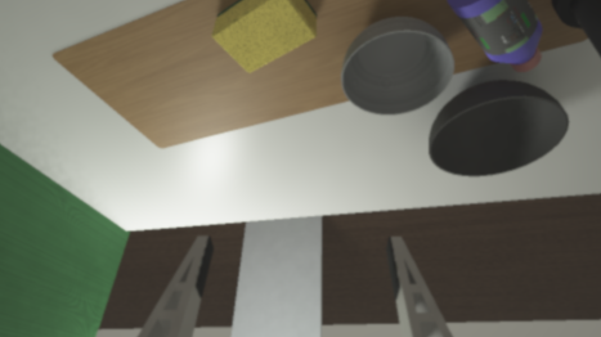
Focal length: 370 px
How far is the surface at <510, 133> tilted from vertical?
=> 41°
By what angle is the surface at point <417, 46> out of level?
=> 1°
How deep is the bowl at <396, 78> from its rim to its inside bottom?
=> 4.9 centimetres
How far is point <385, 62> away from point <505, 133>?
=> 22.5 centimetres
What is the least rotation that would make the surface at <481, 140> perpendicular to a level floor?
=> 43°
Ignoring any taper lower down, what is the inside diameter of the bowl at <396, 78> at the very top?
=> 11.7 centimetres
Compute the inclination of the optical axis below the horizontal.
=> 34°
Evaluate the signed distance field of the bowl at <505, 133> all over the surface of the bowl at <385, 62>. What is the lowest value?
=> 3.3 centimetres
